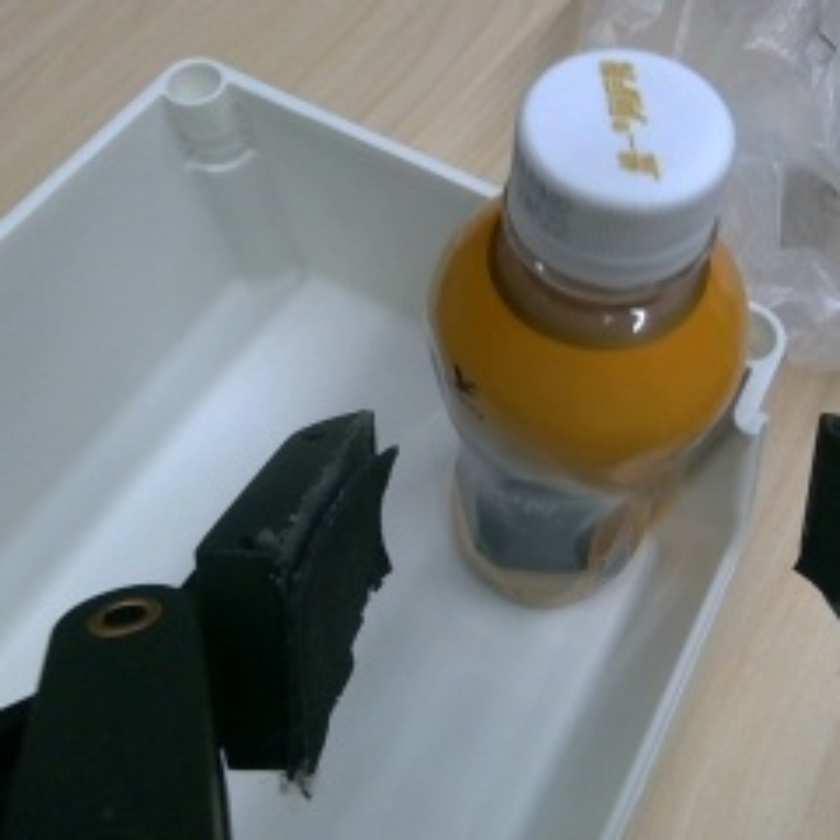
The white cap at (624, 148), compared to the white plastic tray at (180, 309), appears on the right side in the image.
the depth move for the white cap at (624, 148) to reach the white plastic tray at (180, 309), relative to the camera, is farther
The move from the bottle at (586, 299) to the white cap at (624, 148) in camera left/right, up/down and forward/back is 0.4 cm to the right, 1.7 cm up and 1.3 cm back.
